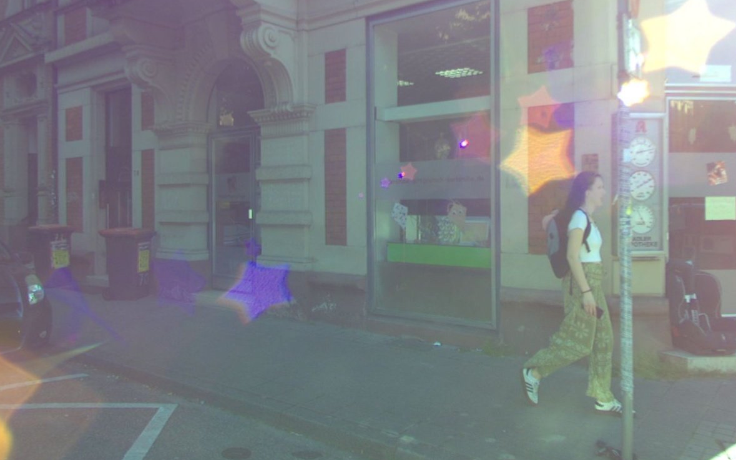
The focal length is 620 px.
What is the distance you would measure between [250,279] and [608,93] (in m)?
5.21

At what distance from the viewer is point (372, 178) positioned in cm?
701

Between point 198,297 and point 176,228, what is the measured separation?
3.45 ft

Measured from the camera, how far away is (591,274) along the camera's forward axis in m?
4.42

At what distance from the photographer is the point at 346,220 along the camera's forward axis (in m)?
7.24

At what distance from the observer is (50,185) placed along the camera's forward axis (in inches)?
453

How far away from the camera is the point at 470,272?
644 cm

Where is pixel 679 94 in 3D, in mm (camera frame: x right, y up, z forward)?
(2792, 1191, 5762)

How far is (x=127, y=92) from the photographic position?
10.5 meters

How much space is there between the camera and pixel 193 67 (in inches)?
344

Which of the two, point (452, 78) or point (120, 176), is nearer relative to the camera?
point (452, 78)

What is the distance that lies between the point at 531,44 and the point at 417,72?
147 inches

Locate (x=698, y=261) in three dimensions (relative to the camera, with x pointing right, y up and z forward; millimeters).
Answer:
(2954, -269, 5833)

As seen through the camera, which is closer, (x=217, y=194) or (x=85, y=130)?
(x=217, y=194)

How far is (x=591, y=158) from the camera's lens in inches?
220

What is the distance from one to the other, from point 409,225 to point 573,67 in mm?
2326

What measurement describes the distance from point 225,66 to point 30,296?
4.16 metres

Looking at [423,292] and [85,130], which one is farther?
[85,130]

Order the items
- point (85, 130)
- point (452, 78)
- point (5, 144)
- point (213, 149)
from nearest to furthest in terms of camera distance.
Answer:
point (213, 149) < point (452, 78) < point (85, 130) < point (5, 144)

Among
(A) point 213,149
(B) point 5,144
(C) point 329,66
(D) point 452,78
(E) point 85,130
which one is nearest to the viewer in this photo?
(C) point 329,66

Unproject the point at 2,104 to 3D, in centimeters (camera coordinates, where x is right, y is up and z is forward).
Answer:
(-794, 264, 1291)

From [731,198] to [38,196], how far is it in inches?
508

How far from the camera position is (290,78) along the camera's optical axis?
7436mm
